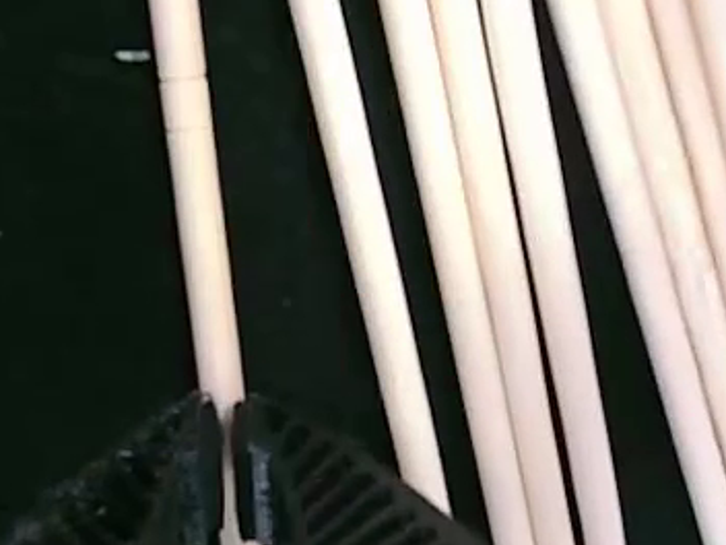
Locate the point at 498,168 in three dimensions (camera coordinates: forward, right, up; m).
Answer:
(0.119, 0.017, 0.013)

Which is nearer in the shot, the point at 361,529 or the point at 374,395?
the point at 361,529

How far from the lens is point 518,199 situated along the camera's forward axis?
0.121m

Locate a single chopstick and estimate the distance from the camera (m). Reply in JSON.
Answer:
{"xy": [182, 126], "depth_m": 0.112}

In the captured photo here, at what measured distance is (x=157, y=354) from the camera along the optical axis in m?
0.118

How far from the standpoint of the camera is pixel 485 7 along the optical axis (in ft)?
0.372

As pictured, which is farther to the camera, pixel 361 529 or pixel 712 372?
pixel 712 372

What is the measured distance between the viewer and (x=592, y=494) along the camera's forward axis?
13.4 centimetres

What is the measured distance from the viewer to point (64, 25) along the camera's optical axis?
10.7cm

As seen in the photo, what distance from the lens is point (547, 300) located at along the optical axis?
0.125 meters

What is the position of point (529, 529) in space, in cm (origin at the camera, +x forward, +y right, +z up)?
(13.3, 2.3, -3.6)

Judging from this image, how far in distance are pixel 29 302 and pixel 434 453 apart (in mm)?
57

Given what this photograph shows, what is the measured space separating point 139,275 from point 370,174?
0.103 feet

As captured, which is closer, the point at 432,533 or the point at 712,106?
the point at 432,533

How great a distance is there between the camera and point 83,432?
0.118 m

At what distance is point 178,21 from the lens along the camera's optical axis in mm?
109

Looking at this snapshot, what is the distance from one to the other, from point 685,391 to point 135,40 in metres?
0.085

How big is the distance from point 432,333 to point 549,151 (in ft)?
0.091

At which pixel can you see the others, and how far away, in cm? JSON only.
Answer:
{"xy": [549, 232], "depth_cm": 12.1}
